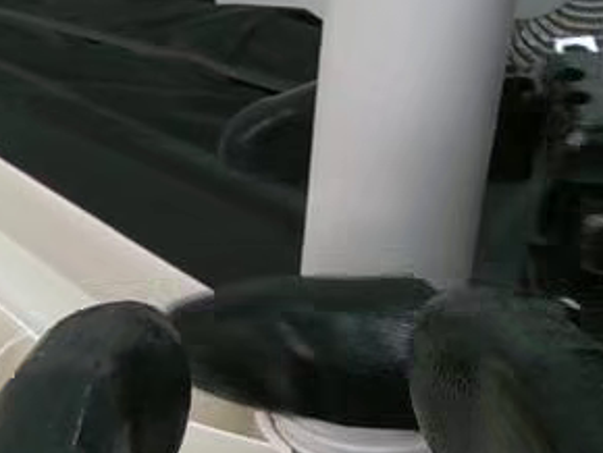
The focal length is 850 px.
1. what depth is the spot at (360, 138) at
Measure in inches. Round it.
That's 7 inches.
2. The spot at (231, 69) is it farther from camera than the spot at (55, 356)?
yes
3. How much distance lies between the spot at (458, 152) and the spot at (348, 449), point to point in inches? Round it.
It comes to 3 inches.
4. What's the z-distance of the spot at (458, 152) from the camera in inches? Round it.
Its depth is about 7 inches.
